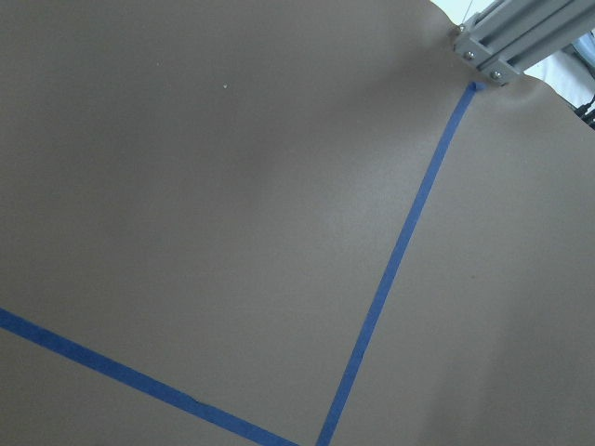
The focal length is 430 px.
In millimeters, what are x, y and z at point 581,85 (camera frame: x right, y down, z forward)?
(375, -185, 567)

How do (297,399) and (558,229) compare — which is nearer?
(297,399)

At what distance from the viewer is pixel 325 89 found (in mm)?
361

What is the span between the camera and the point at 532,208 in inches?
16.01

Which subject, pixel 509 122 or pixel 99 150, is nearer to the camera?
pixel 99 150

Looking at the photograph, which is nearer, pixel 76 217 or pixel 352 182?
pixel 76 217

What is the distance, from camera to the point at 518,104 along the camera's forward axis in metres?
0.419

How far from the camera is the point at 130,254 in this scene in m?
0.298

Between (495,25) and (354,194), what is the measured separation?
0.623 feet

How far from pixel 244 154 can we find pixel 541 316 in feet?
0.994

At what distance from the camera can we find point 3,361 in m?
0.268

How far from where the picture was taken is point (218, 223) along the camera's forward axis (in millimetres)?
319

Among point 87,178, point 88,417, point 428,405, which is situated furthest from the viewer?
point 428,405

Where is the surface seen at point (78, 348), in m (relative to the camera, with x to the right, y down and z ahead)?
(-0.143, 0.081, 0.281)

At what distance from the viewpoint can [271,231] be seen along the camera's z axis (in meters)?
0.330

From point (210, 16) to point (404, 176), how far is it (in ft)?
0.672

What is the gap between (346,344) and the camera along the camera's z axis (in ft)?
1.096

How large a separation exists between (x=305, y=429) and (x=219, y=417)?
0.209 ft

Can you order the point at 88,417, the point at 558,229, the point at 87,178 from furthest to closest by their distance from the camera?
1. the point at 558,229
2. the point at 87,178
3. the point at 88,417

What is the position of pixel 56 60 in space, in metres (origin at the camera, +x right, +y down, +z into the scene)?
(-0.169, -0.115, 0.302)

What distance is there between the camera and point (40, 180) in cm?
28.8

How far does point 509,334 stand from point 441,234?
108 mm

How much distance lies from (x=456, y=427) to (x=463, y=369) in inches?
1.84
